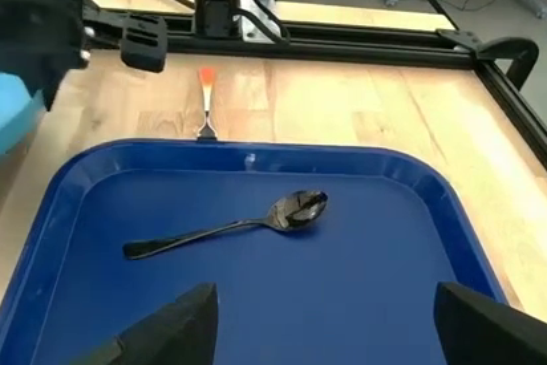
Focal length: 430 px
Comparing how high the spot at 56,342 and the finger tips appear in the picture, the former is lower.
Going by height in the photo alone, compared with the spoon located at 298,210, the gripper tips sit lower.
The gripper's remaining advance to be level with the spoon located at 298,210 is 10.1 inches.
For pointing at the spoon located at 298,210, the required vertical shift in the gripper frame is down.
